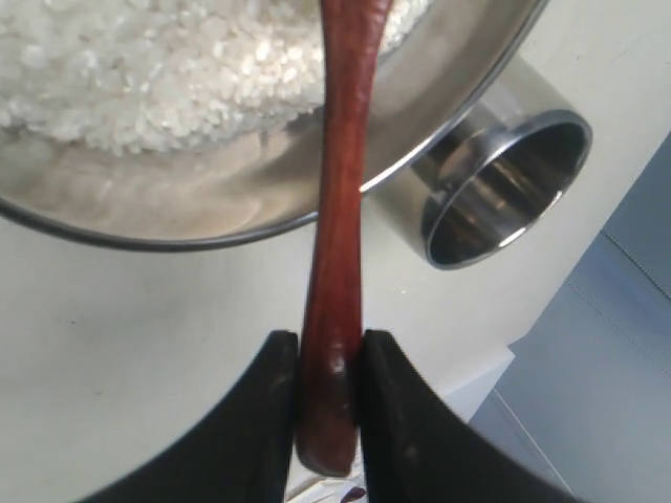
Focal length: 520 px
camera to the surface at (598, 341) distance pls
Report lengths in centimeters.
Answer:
96.6 centimeters, roughly.
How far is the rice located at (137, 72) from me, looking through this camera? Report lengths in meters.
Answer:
0.113 meters.
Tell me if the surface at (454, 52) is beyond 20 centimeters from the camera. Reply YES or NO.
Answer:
NO
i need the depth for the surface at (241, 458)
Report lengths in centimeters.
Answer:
It's about 6.9 centimeters away.
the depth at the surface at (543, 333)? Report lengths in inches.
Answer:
The depth is 42.3 inches.
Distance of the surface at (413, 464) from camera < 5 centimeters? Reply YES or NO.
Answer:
NO
